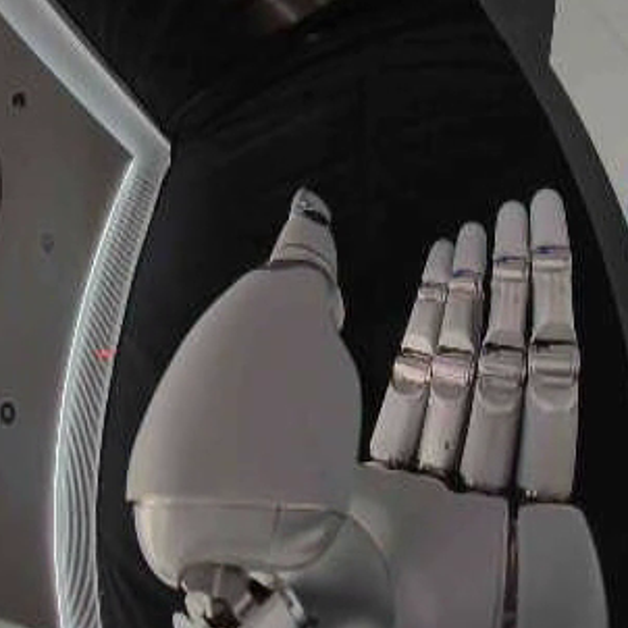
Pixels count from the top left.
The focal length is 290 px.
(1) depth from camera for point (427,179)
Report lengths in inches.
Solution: ~27.9 inches
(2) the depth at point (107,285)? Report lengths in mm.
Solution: ~1292 millimeters
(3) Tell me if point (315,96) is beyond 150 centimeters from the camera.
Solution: Nope
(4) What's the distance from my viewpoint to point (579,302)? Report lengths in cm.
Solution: ~44.3 centimeters
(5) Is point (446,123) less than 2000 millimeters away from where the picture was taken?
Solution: Yep
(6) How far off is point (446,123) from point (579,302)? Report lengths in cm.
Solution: ~56.8 centimeters
